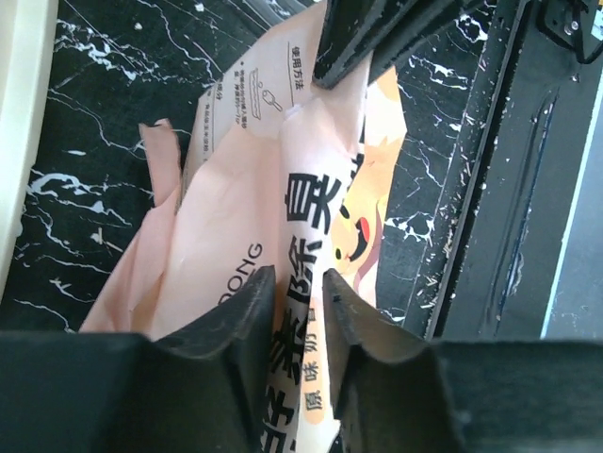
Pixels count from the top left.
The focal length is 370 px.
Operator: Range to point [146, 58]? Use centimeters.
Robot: 26.6 centimeters
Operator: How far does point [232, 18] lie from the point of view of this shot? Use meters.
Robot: 0.288 meters
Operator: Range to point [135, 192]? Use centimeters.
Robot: 26.1 centimeters
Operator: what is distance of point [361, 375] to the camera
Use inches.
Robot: 2.6 inches
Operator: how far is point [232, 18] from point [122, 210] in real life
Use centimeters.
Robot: 17.2 centimeters
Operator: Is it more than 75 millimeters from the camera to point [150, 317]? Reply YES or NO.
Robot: YES
